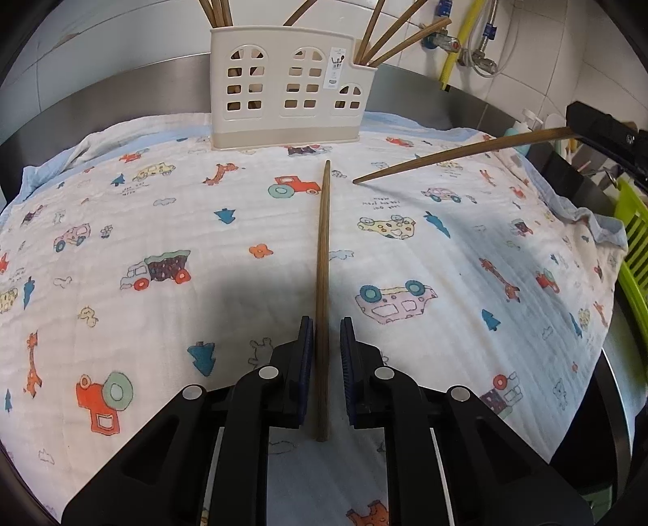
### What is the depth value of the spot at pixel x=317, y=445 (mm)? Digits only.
90

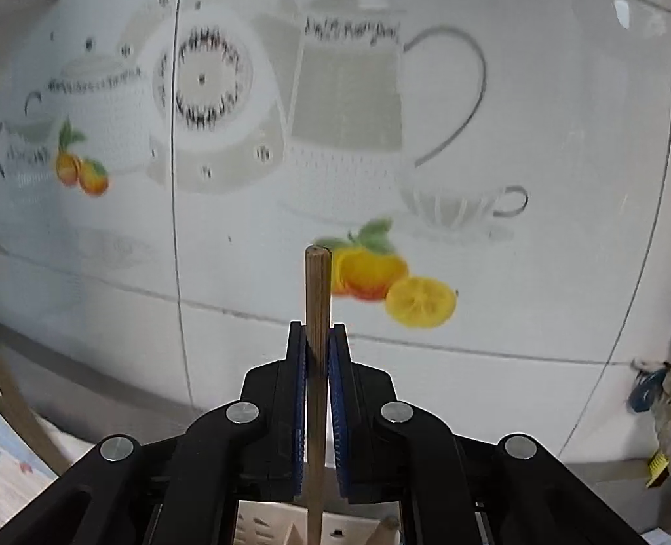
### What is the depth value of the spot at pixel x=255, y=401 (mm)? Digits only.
88

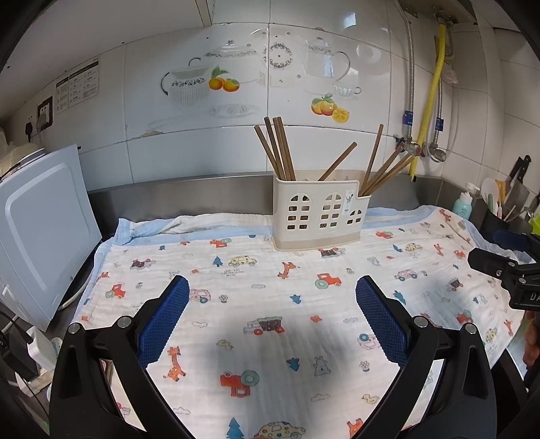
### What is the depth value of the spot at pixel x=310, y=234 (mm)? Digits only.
392

